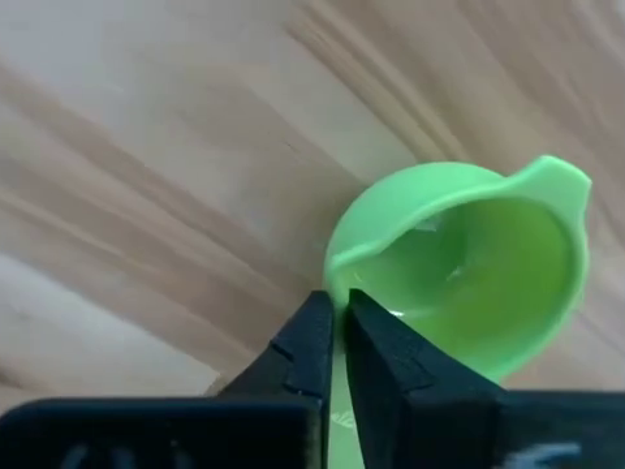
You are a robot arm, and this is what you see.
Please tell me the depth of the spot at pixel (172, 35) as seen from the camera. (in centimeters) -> I'd estimate 10.5 centimeters.
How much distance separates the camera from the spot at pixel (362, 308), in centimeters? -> 9.2 centimeters from the camera.
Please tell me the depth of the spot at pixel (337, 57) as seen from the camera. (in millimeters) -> Maybe 111 millimeters.
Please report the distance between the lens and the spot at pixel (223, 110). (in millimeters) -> 114 millimeters from the camera.
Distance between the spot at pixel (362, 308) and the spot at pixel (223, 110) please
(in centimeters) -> 6.5 centimeters
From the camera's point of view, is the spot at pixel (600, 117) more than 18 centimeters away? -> no
